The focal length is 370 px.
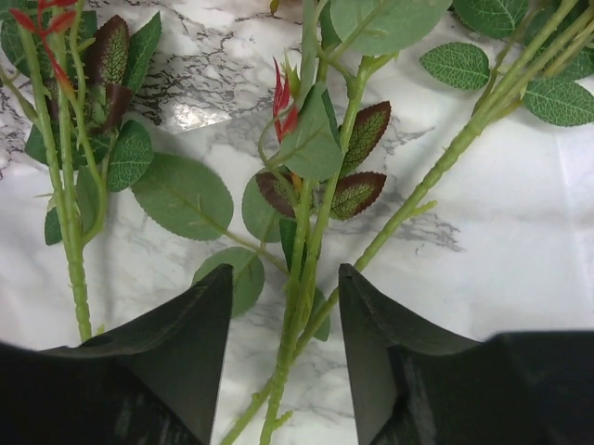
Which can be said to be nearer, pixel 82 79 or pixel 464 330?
pixel 82 79

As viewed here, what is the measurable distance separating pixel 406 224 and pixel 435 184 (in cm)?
2.3

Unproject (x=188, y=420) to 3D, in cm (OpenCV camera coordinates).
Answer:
(-2.7, 4.8, 8.8)

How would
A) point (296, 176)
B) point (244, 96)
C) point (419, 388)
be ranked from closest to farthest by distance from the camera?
point (419, 388) < point (296, 176) < point (244, 96)

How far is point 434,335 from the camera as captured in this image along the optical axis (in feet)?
0.25

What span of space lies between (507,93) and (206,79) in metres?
0.13

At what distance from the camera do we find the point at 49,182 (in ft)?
0.57

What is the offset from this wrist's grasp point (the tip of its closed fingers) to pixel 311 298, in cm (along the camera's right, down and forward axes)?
(1.1, 1.5, 1.9)

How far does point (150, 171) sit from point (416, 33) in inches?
4.85

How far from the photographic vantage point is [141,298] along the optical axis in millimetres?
181

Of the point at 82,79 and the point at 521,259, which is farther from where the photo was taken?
the point at 521,259

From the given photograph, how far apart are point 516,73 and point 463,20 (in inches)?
1.25

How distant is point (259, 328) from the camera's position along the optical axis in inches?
7.13

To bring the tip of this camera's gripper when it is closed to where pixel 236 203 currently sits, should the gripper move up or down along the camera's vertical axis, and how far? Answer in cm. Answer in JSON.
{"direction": "up", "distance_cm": 3.0}

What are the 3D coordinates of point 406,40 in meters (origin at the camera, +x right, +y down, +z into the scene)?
(0.033, -0.057, 0.112)

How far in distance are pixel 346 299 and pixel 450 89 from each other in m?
0.11

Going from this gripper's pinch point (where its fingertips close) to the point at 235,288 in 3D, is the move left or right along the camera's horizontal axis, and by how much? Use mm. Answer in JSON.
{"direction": "left", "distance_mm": 25}

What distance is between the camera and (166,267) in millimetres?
178

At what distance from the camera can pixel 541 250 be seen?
0.559 feet

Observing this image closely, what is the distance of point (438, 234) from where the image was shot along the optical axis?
0.561 feet

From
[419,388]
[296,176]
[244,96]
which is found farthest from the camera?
[244,96]

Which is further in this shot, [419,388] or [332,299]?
[332,299]

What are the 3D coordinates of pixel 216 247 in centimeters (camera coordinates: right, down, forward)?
(-4.0, 1.1, 17.6)

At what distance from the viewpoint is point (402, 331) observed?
7.8 centimetres

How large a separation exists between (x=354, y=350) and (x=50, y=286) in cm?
16.0

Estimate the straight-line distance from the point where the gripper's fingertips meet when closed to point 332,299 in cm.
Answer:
3.2

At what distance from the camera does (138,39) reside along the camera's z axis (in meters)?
0.16
